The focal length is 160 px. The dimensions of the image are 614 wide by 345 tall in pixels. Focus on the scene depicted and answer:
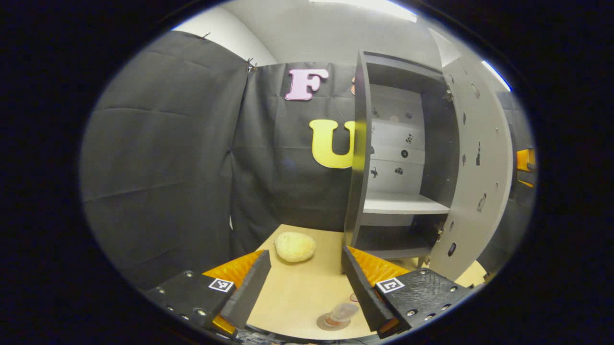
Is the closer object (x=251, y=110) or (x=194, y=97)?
(x=194, y=97)

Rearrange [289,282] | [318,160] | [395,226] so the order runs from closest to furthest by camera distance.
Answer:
[289,282] → [395,226] → [318,160]

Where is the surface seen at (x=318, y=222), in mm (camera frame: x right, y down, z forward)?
(75, 327, 888)

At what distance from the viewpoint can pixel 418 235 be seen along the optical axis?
1.697ft

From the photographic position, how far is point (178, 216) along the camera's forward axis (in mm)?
555

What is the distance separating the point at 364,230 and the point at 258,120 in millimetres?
939

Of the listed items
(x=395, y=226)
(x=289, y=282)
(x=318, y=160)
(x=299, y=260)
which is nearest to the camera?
(x=289, y=282)

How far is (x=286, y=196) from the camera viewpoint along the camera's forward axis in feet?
2.92

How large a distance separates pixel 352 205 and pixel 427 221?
1.216 feet

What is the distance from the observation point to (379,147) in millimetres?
653

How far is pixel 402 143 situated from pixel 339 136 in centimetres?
35.0

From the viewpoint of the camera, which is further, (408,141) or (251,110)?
(251,110)

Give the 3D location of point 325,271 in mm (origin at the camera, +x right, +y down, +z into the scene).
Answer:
(81, 452, 510)

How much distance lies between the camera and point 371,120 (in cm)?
37.3

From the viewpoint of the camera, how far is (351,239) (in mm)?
444

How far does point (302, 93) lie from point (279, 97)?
0.515ft

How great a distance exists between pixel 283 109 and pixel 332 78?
43.0 cm

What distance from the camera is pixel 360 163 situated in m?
0.47

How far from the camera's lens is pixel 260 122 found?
901 mm

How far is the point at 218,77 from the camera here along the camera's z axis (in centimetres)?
65.9

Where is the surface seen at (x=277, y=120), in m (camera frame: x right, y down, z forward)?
(-0.182, -0.392, 0.897)

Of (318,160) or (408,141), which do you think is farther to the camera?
(318,160)

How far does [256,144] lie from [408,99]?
3.087 ft
